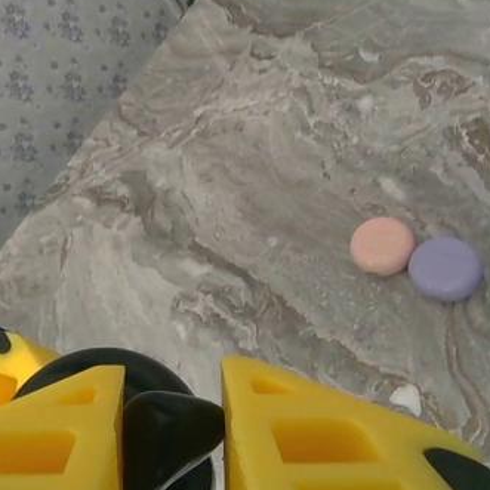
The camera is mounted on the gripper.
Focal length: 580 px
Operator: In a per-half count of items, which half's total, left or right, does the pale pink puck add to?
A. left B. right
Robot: B. right
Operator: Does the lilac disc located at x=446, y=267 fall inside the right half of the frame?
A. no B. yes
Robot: B. yes
